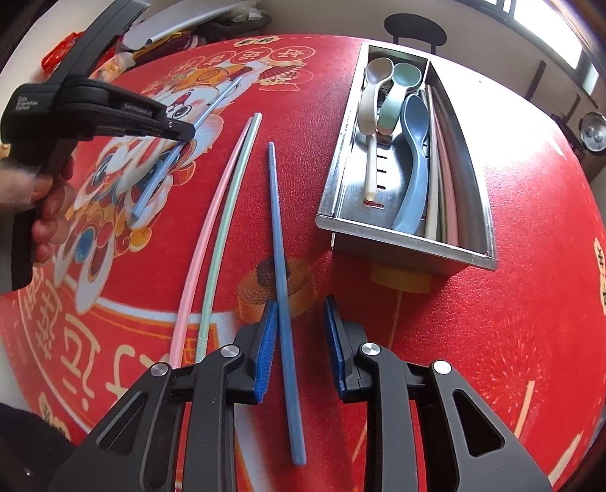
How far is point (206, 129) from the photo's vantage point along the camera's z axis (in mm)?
203

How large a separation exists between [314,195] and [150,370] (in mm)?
141

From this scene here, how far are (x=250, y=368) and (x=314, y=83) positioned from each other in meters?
0.285

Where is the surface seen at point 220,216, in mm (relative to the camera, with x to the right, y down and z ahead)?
(-55, -25, 159)

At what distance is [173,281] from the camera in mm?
142

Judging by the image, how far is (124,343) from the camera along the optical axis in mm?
127

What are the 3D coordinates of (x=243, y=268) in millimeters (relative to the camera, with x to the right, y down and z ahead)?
(-34, 10, 142)

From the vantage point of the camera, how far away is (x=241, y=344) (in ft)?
0.272

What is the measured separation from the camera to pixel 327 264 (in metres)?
0.138

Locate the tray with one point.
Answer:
[409, 231]

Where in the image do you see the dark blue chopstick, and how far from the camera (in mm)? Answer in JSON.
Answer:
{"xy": [278, 242], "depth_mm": 145}

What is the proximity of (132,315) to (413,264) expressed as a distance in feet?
0.630

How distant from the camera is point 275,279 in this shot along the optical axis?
0.138 m

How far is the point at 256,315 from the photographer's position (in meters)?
0.130

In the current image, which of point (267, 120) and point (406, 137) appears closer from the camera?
point (406, 137)

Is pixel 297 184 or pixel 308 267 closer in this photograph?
pixel 308 267

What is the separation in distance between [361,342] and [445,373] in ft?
0.115

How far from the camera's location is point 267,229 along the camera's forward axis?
151 mm

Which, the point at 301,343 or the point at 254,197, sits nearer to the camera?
the point at 301,343
